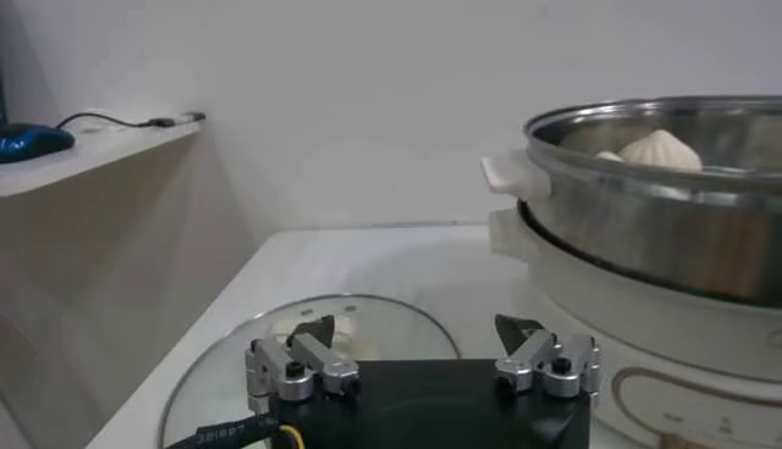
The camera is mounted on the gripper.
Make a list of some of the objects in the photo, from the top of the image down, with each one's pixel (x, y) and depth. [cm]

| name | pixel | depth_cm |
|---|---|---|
| blue computer mouse | [18, 142] | 44.4 |
| stainless steel steamer pot | [715, 232] | 21.3 |
| glass pot lid | [213, 391] | 38.6 |

